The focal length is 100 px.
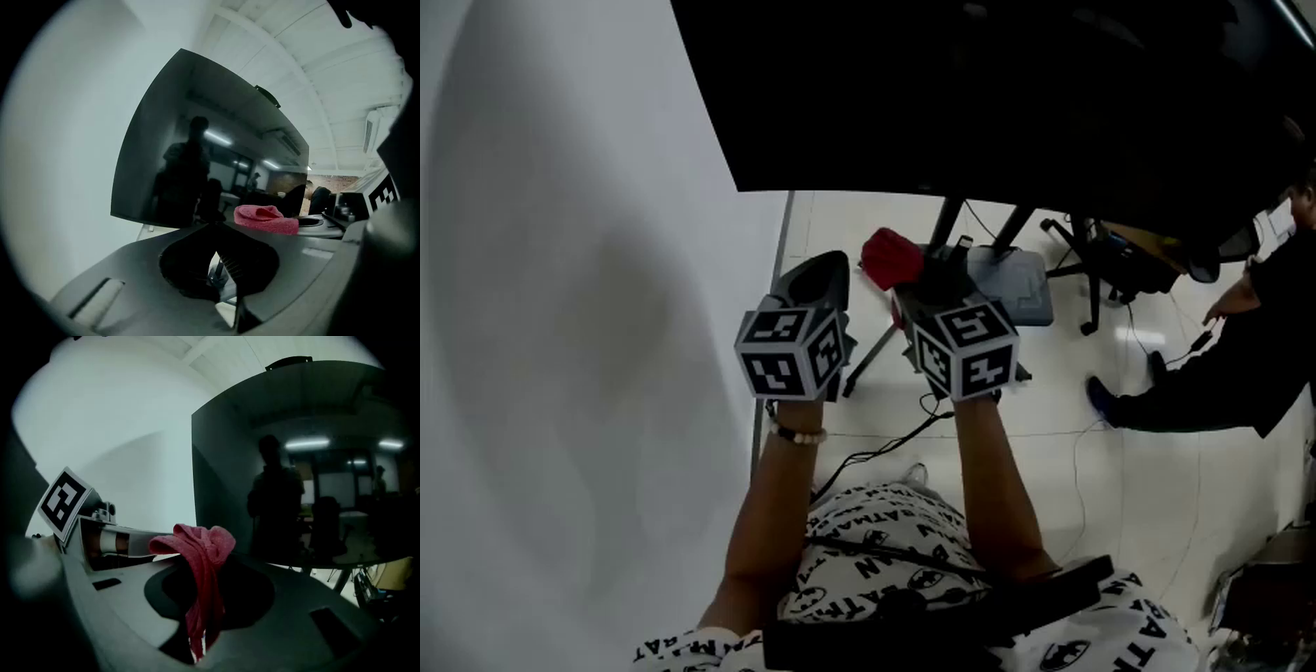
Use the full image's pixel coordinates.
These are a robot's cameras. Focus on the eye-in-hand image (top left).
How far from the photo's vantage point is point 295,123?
1768 millimetres

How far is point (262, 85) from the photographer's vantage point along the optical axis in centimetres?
126.5

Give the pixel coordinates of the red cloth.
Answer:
(265, 218)

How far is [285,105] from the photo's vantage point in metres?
1.469

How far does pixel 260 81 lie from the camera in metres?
1.214

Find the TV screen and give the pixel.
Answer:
(210, 158)
